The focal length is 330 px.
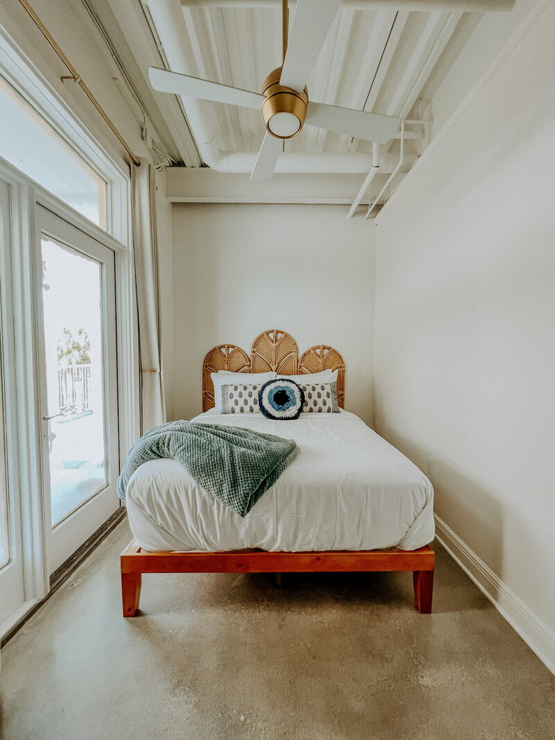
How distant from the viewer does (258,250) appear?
3.43 metres

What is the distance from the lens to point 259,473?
4.74 ft

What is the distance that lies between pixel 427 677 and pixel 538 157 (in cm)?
209

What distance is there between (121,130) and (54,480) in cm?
238

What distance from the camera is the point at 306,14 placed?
1011 mm

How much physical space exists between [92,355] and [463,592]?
2.59 m

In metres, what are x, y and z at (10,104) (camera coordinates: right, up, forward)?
(-1.30, 1.29, 1.59)

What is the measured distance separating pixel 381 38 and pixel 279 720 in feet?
10.6

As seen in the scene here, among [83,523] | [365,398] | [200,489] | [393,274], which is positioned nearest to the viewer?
[200,489]

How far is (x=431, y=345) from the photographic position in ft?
7.42

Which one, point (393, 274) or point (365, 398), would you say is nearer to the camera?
point (393, 274)

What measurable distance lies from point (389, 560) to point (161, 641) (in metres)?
1.04

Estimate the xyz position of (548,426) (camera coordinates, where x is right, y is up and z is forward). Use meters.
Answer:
(1.08, -0.23, 1.30)

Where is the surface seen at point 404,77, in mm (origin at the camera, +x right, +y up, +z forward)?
(836, 1933, 2150)

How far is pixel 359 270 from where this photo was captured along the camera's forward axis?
3475 mm

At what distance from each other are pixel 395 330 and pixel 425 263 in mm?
720

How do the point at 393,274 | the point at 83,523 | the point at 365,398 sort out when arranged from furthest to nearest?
the point at 365,398 → the point at 393,274 → the point at 83,523

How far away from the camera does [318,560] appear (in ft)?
4.94

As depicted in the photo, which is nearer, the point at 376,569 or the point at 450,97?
the point at 376,569

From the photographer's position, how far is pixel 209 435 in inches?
65.1

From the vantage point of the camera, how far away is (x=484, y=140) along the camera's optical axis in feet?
5.53

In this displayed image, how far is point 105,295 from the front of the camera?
7.84ft

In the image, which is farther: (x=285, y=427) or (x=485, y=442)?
(x=285, y=427)
